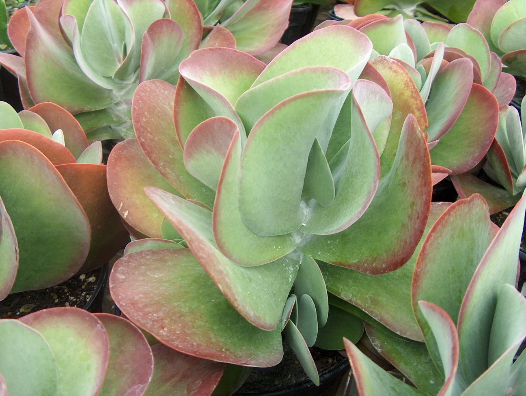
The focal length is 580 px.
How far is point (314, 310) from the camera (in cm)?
44.9
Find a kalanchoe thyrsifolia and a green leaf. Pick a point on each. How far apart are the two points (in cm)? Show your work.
Kalanchoe thyrsifolia: at (266, 194), depth ~ 41.8 cm
Green leaf: at (188, 308), depth ~ 43.0 cm
Difference across the image ~ 10.3 cm
Depth difference = 43.0 - 41.8 = 1.2 cm
Total distance = sqrt(difference across the image**2 + depth difference**2) = sqrt(10.3**2 + 1.2**2) = 10.4 cm
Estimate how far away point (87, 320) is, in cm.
38.8
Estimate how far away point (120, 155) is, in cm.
51.8
